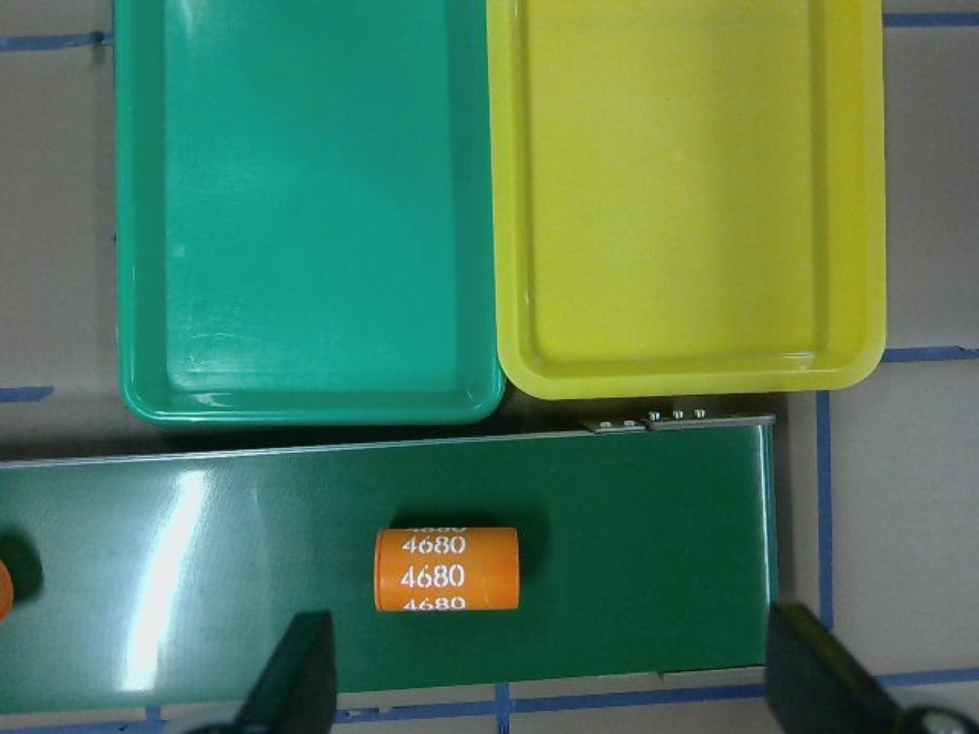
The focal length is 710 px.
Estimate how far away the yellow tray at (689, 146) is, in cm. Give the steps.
Physical size ≈ 26.4 cm
Edges: (494, 199), (882, 194)
Size in the image = √((882 - 494)² + (199 - 194)²) = 388 px
Depth = focal length · physical size / size in the image = 710 · 26.4 / 388 = 48.3 cm
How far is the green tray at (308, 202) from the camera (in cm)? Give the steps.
Physical size ≈ 24.6 cm
Edges: (118, 213), (489, 209)
Size in the image = √((489 - 118)² + (213 - 209)²) = 371 px
Depth = focal length · physical size / size in the image = 710 · 24.6 / 371 = 47.1 cm
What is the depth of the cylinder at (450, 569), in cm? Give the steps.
Physical size ≈ 8.4 cm
Edges: (375, 569), (519, 569)
Size in the image = 519 - 375 = 144 px
Depth = focal length · physical size / size in the image = 710 · 8.4 / 144 = 41.4 cm
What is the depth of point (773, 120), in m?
0.502
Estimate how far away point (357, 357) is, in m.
0.494
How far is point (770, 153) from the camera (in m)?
0.503
